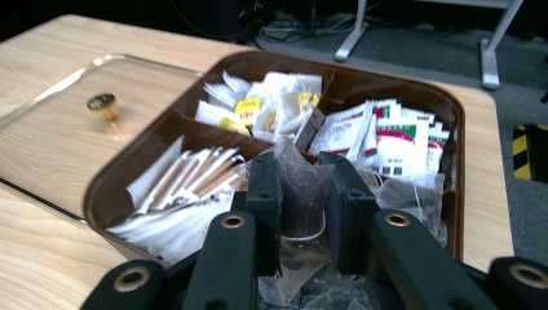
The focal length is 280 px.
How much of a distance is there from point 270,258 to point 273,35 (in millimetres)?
1991

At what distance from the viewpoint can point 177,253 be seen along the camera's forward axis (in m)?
0.19

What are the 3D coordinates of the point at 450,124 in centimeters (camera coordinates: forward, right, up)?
(27.0, 17.2, 3.0)

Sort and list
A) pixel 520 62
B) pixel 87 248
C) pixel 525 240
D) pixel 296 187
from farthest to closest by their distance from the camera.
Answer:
1. pixel 520 62
2. pixel 525 240
3. pixel 87 248
4. pixel 296 187

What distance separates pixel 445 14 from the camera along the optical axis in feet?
5.91

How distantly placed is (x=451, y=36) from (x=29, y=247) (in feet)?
7.37

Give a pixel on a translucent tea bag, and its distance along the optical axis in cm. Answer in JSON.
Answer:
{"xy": [304, 187], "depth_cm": 8.9}

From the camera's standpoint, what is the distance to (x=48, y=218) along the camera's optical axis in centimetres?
26.3

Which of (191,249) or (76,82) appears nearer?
(191,249)

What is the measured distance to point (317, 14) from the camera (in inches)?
76.14

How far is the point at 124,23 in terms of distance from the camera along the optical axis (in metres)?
1.44

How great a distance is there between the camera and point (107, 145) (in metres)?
0.33

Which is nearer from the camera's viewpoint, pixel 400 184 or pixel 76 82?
pixel 400 184

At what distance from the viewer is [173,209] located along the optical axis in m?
0.22

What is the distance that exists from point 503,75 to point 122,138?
190.5cm

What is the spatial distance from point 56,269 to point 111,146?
0.462 feet

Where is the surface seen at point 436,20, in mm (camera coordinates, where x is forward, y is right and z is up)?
(1839, 1080, 899)

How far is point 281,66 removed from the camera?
33.7 centimetres
